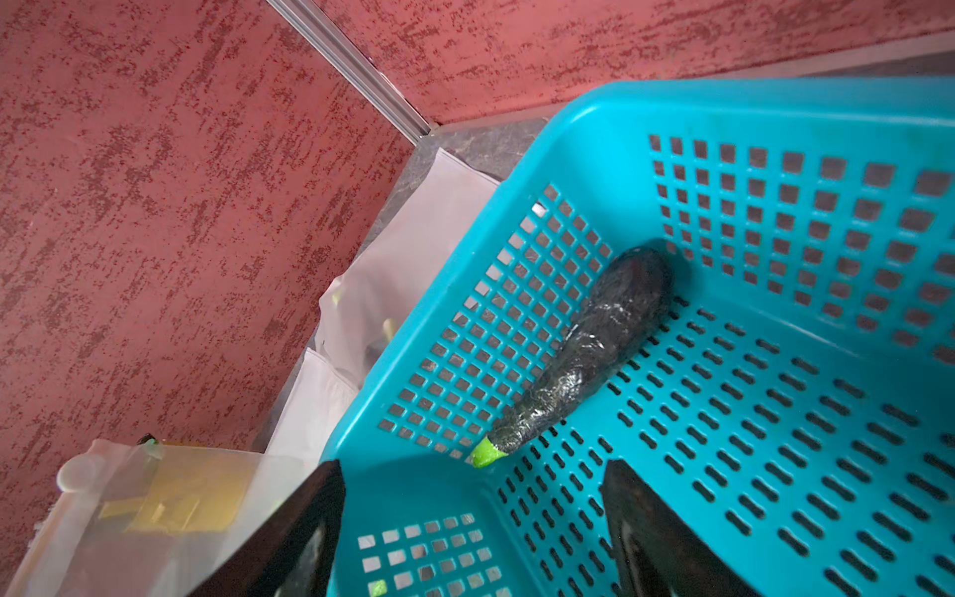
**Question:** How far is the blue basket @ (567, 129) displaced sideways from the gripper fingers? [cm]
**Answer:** right 5cm

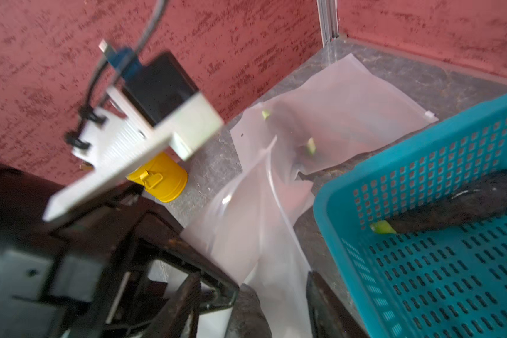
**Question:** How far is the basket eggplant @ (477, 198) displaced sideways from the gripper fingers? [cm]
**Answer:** right 24cm

